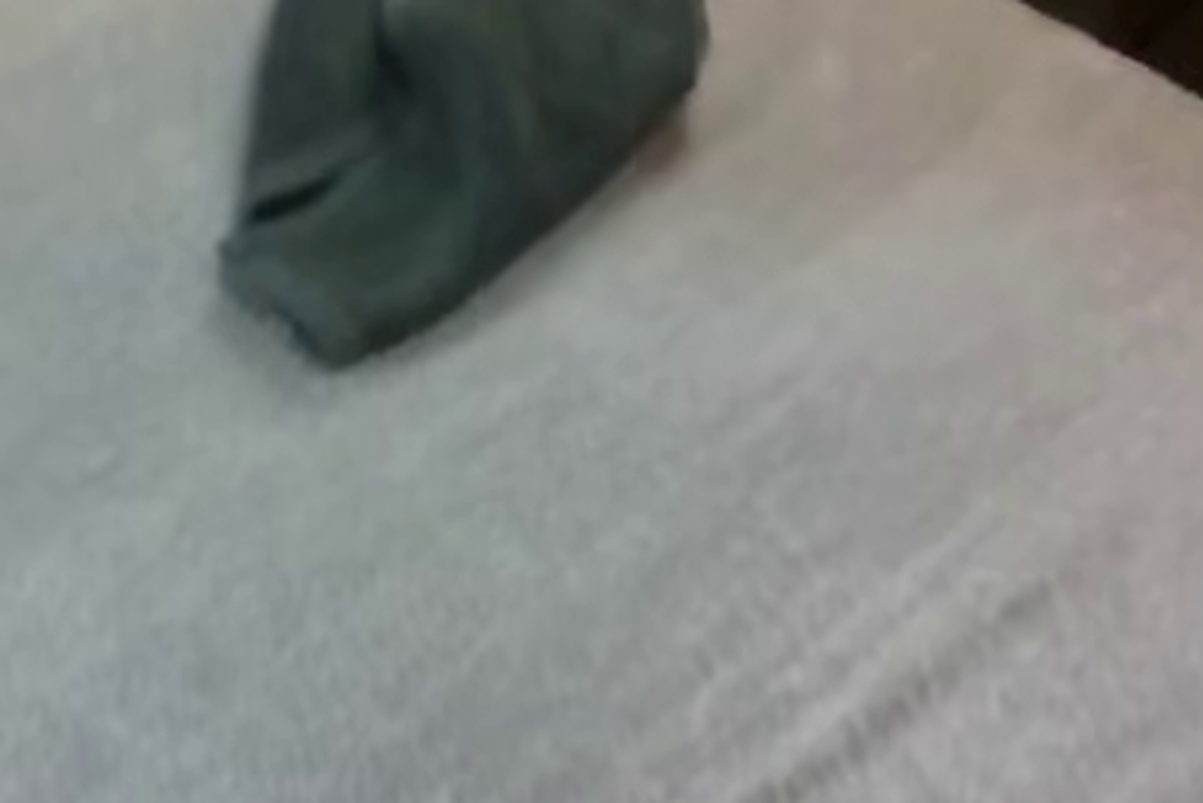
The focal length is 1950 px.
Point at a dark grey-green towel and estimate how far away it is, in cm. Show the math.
Pixel: (465, 75)
Endpoints: (251, 132), (651, 132)
Apparent span = 651 - 251 = 400 px
Actual span: about 11.5 cm
Distance = focal length * actual span / apparent span = 1950 * 11.5 / 400 = 56.1 cm
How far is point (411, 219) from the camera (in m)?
0.549
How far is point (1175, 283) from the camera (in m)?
0.552
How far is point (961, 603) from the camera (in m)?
0.493
